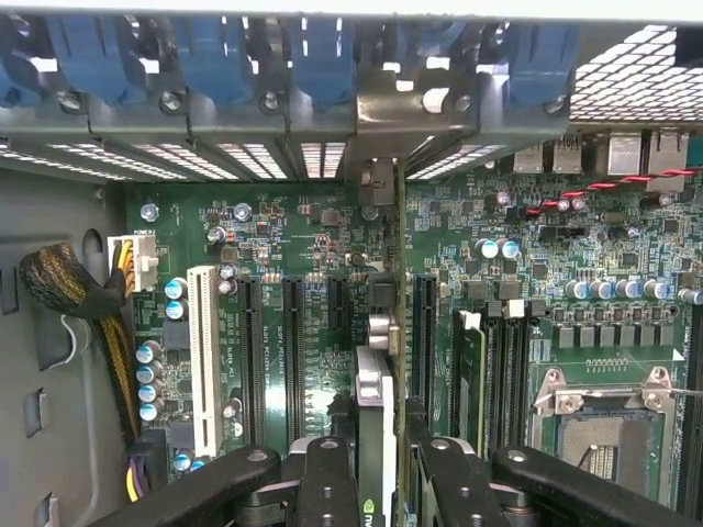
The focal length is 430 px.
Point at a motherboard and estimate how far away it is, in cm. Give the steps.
Location: (553, 286)
Opposite edges: (135, 321), (690, 341)
Span in pixels = sqrt((690 - 135)^2 + (341 - 321)^2) = 555 px
Actual span ≈ 27.6 cm
Depth = focal length * actual span / span in pixels = 430 * 27.6 / 555 = 21.4 cm
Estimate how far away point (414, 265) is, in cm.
20.7
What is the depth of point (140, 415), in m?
0.200
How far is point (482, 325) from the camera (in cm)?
20.3
